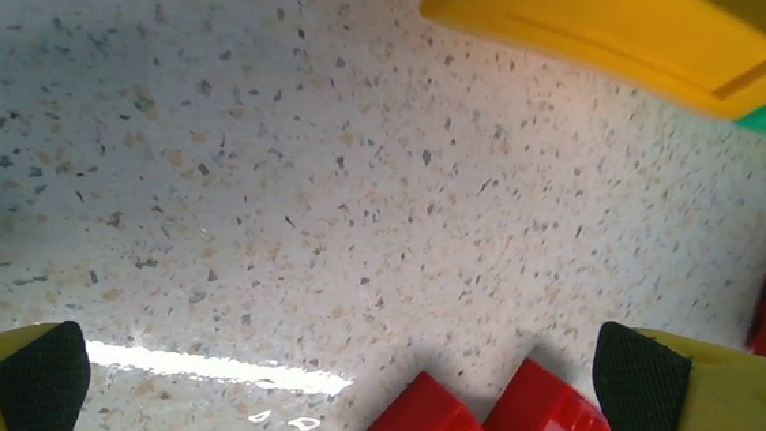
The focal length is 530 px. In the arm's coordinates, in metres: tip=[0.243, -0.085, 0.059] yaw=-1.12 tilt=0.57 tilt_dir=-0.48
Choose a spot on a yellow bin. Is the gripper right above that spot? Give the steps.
Yellow bin: pixel (680, 29)
Spot straight below the gripper: (254, 267)
Gap right in the picture ≈ 0.099 m
Gap up in the picture ≈ 0.061 m
Picture right, in the arm's axes = (cos(yaw), sin(yaw)) = (cos(-1.12), sin(-1.12)) = (0.436, -0.900)
Picture up, in the arm's axes = (-sin(yaw), cos(yaw)) = (0.900, 0.436)
Move = gap right × picture right + gap up × picture up = 0.099 × (0.436, -0.900) + 0.061 × (0.900, 0.436) = (0.098, -0.063) m
Target = tip + move = (0.243, -0.085) + (0.098, -0.063) = (0.341, -0.148) m
Distance to move = √(0.098² + (-0.063)²) = 0.117 m
Lined up (within 0.02 m)? 0.117 ≥ 0.02, so no
